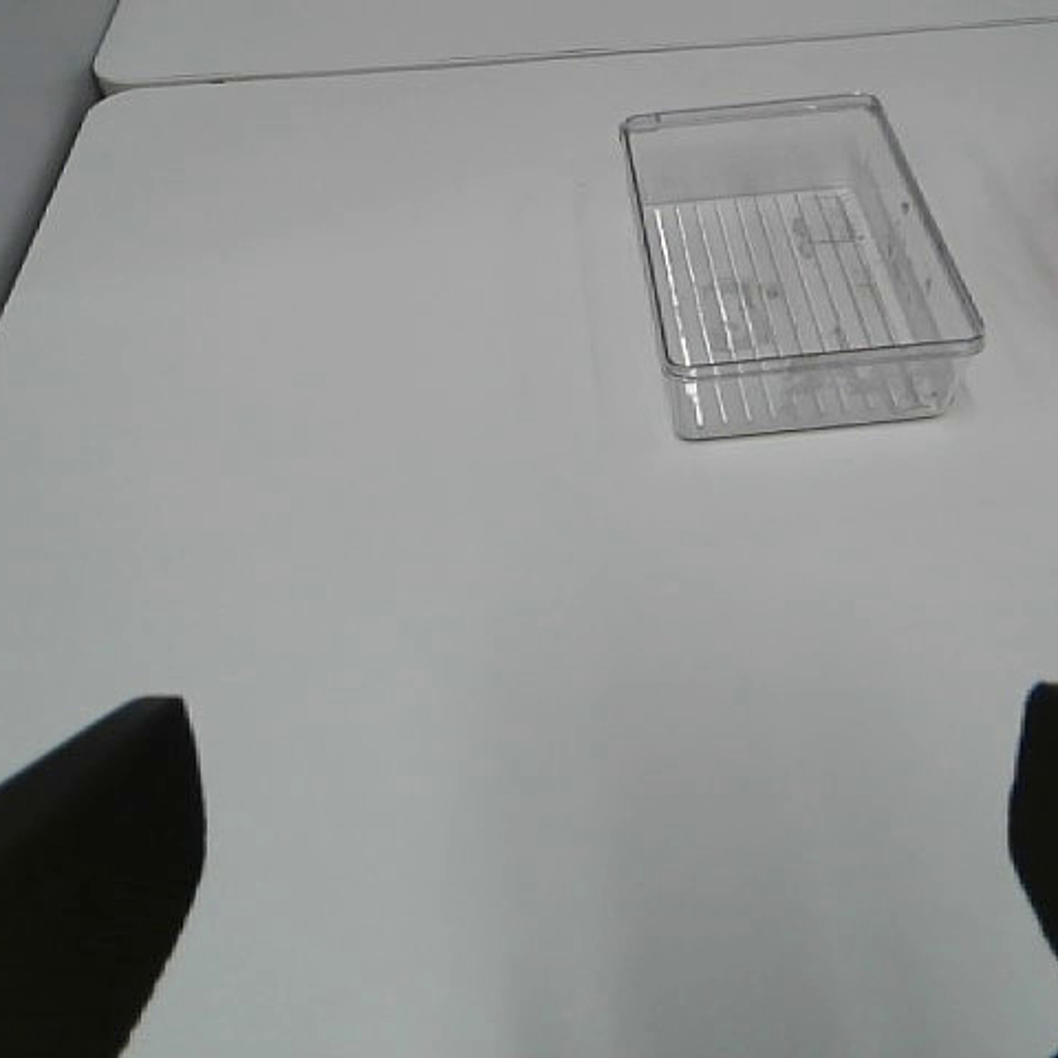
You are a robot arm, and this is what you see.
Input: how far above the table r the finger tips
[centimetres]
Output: 24.4
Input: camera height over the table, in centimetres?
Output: 35.7
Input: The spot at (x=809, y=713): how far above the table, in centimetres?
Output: 0.0
